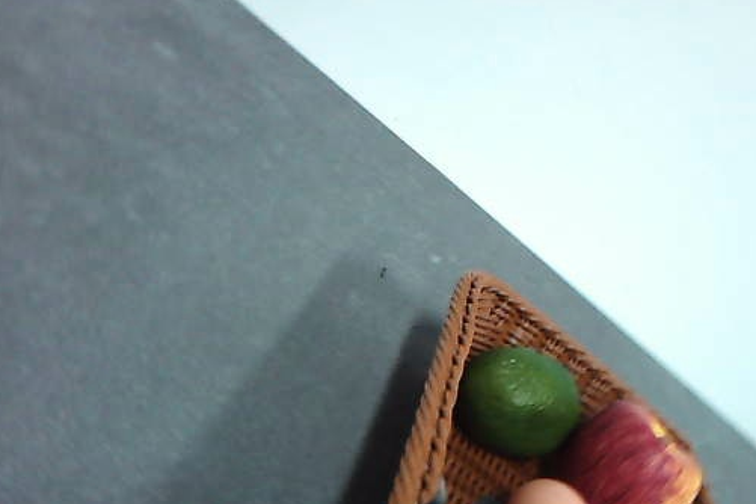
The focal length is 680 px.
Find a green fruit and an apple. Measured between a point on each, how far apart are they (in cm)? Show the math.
Green fruit: pixel (519, 408), depth: about 35.2 cm
Apple: pixel (637, 477), depth: about 35.7 cm
Offset across the image: about 7.1 cm
Depth offset = 35.7 - 35.2 = 0.5 cm
Distance = sqrt(offset across the image^2 + depth offset^2) = sqrt(7.1^2 + 0.5^2) = 7.1 cm
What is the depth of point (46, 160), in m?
0.322
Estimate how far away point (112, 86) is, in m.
0.406
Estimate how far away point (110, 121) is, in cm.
38.0
